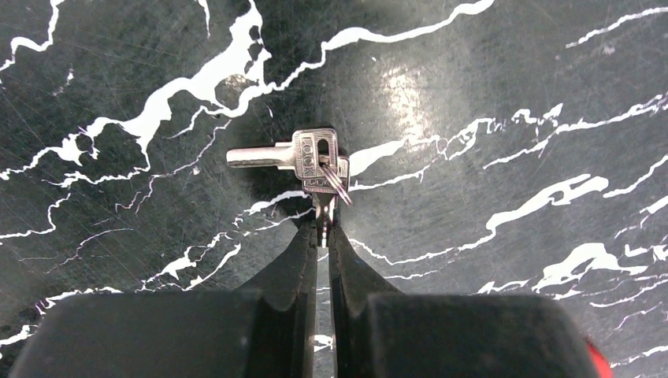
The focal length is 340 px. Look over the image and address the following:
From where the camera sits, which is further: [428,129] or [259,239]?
[259,239]

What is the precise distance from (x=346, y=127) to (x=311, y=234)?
42mm

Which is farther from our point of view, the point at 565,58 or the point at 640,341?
the point at 640,341

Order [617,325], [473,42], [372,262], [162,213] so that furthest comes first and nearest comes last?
[617,325]
[372,262]
[162,213]
[473,42]

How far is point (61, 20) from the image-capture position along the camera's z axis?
0.099m

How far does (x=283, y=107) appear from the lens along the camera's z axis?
11.8 cm

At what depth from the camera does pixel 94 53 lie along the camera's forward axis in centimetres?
10.4

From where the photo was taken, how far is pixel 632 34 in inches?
4.34

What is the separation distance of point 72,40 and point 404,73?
4.08 inches

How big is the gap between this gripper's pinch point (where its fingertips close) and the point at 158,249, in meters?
0.074

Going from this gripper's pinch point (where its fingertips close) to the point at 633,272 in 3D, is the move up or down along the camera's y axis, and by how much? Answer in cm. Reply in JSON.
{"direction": "down", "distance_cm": 2.5}

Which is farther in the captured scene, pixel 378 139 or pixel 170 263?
pixel 170 263

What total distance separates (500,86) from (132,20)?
0.120 m

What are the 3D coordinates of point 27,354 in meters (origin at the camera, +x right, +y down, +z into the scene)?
(-0.027, 0.015, 0.030)

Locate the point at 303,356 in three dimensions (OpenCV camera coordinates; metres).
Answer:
(-0.005, 0.032, 0.065)

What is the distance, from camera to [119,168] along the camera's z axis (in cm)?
12.7

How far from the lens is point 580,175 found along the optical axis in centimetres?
14.1

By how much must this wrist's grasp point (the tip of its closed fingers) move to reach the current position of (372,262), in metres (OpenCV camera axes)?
(0.024, 0.016, 0.014)

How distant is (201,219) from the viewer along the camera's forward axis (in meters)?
0.143

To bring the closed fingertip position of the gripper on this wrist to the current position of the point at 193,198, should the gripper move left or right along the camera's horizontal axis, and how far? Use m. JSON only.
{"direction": "left", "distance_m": 0.052}

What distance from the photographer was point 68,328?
3.1 cm

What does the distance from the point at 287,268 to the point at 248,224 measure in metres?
0.058

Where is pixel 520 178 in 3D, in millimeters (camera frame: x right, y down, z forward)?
(80, -6, 140)

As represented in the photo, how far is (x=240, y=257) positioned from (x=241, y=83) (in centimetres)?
8.0

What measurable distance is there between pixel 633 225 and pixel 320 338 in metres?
0.169

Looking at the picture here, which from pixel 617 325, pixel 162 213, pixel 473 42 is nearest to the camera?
pixel 473 42

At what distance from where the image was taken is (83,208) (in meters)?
0.137
